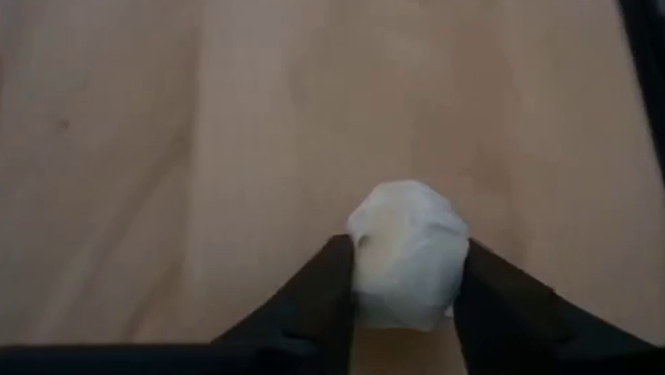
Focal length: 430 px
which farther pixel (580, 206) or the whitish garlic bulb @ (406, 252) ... Pixel (580, 206)
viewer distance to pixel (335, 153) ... 121 millimeters
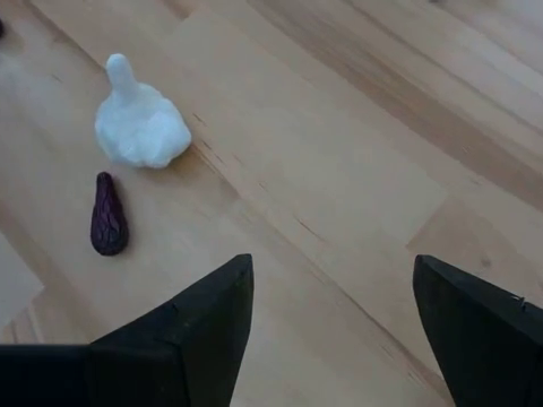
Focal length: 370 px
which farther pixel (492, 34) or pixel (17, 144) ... Pixel (17, 144)
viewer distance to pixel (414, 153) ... 239 millimeters
